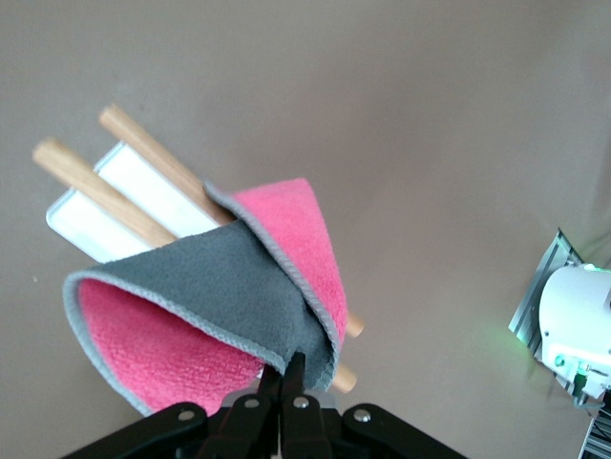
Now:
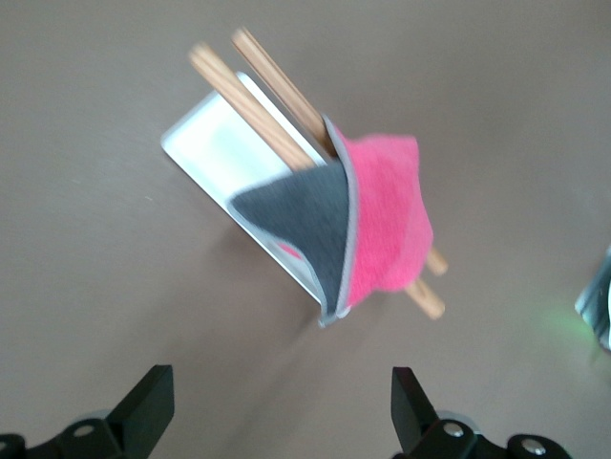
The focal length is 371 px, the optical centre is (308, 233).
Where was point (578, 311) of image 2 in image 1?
[512, 331]
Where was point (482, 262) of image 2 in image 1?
[414, 297]
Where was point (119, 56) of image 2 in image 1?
out of view
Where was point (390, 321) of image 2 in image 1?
hidden
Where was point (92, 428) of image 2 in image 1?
on the gripper
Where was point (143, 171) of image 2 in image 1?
[26, 250]
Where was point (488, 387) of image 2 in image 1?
[428, 422]
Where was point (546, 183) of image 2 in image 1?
[473, 208]
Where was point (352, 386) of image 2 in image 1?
hidden
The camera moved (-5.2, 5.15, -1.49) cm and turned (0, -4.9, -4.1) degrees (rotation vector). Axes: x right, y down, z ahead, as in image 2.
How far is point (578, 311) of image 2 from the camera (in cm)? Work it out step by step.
In image 1: (512, 331)
Lens distortion: small
With the camera's turn undone = (512, 331) rotated by (0, 4.9, 4.1) degrees = (547, 352)
Shift in y = 352 − 311 = 41 px
Pixels from centre = 352 − 233 = 119 px
Depth = (focal length × move down − pixels from centre × move ahead) ÷ shift = (371 × 5.15 − 119 × (-1.49)) ÷ 41 = (1910.65 − (-177.31)) ÷ 41 = 2087.96 ÷ 41 = 50.9 cm
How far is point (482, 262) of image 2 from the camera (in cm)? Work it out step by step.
In image 1: (414, 297)
Lens distortion: small
With the camera's turn undone = (414, 297) rotated by (0, 4.9, 4.1) degrees = (444, 308)
Shift in y = 308 − 262 = 46 px
Pixels from centre = 308 − 233 = 75 px
Depth = (focal length × move down − pixels from centre × move ahead) ÷ shift = (371 × 5.15 − 75 × (-1.49)) ÷ 46 = (1910.65 − (-111.75)) ÷ 46 = 2022.4 ÷ 46 = 44.0 cm
